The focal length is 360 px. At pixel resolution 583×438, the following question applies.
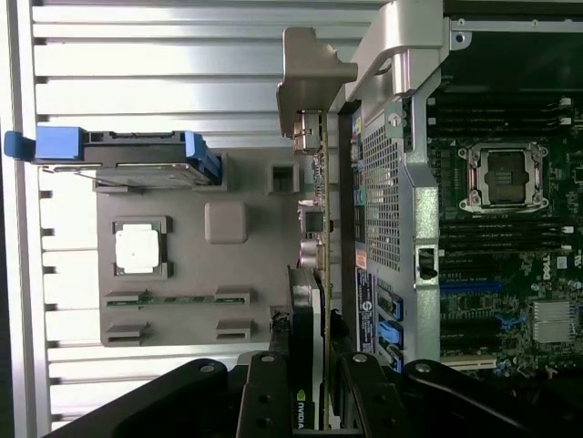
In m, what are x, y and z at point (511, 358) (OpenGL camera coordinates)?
(0.245, -0.150, -0.394)

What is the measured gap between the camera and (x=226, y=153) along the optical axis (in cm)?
34.6

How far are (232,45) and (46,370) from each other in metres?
0.40

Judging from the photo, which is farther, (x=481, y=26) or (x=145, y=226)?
(x=145, y=226)

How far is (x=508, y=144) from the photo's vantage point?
38.5cm

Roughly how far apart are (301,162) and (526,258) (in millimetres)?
269

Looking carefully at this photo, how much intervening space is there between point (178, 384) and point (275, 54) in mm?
373

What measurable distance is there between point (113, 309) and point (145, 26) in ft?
0.97

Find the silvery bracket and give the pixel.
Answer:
[305,82]

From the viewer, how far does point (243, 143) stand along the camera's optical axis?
38.8 cm

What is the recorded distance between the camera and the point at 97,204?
0.37 metres

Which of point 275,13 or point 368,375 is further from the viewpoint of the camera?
point 275,13

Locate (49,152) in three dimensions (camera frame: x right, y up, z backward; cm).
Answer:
(-15.0, 4.4, -22.1)

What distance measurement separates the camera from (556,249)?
38.7 centimetres

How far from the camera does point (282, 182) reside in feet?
1.21

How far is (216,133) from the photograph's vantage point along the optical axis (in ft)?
1.27

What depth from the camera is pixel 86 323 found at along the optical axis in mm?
382

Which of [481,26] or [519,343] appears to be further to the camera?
[519,343]
